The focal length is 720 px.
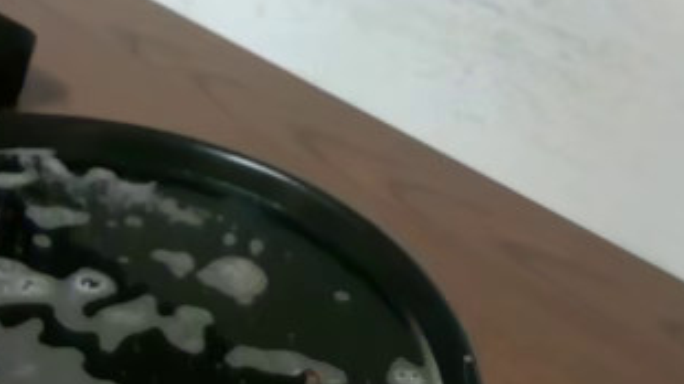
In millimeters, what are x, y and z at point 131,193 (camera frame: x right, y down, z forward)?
(-124, 1, 450)

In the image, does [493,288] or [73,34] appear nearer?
[493,288]

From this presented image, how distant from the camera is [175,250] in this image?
0.41m

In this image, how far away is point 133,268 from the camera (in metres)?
0.39

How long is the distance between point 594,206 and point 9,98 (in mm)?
448

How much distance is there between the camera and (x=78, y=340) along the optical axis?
13.20 inches

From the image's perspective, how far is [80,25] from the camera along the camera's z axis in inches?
26.37

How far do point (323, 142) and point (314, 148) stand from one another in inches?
0.75

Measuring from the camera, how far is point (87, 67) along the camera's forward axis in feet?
1.96

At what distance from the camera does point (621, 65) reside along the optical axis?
0.56 m

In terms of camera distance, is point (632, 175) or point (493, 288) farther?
point (632, 175)

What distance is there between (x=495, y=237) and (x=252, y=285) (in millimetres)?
220

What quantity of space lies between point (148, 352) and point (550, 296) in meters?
0.28

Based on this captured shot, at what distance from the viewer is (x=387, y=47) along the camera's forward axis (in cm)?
66.1

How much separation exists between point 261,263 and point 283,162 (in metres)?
0.15

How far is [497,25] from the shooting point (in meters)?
0.60

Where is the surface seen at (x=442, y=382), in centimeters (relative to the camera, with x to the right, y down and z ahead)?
(5.3, 10.0, 36.8)

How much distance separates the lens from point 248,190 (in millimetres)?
479

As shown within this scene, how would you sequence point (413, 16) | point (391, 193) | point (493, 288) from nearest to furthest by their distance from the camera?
point (493, 288) → point (391, 193) → point (413, 16)

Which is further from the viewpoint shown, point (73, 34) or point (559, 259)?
point (73, 34)

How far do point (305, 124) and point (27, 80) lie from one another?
207 millimetres

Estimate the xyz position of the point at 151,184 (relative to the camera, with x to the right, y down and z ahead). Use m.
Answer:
(-0.116, -0.004, 0.463)

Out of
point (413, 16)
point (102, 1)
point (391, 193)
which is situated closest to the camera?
point (391, 193)
